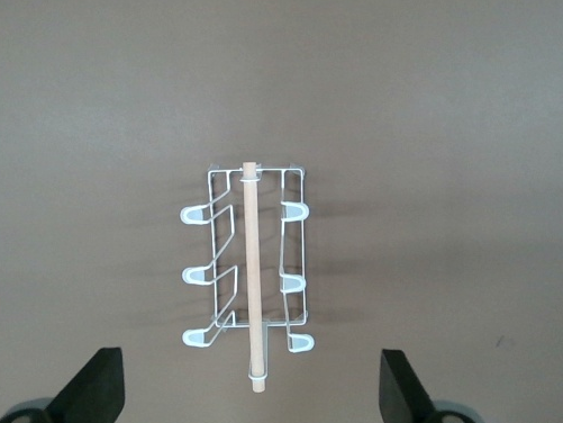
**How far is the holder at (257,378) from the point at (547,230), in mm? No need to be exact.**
roughly 475 mm

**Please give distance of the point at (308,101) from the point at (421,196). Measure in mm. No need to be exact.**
roughly 211 mm

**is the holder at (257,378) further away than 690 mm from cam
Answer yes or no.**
no

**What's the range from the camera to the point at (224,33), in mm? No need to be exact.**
roughly 594 mm

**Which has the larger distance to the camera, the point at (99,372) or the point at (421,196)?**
the point at (421,196)

